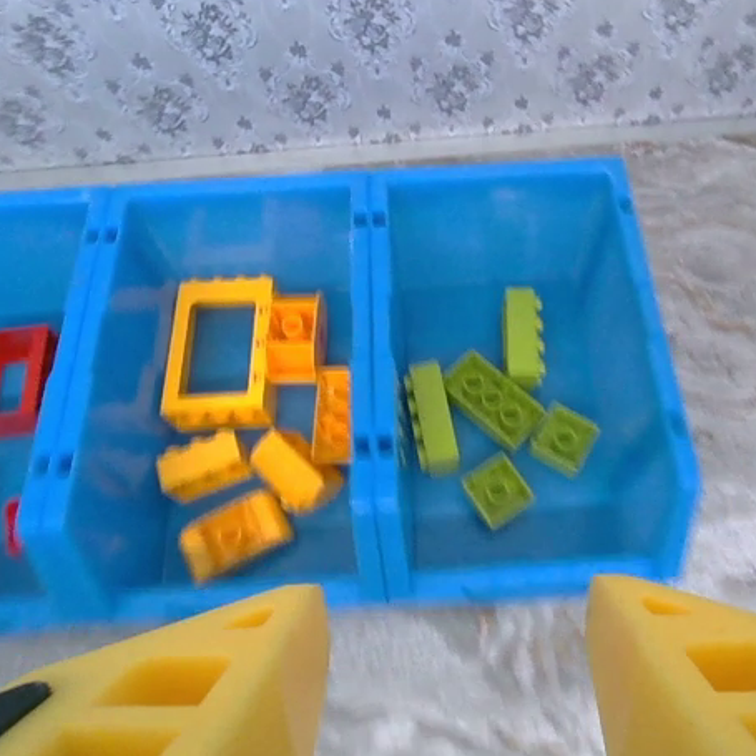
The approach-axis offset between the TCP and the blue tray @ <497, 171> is 0.33m.
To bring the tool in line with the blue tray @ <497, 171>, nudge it right.
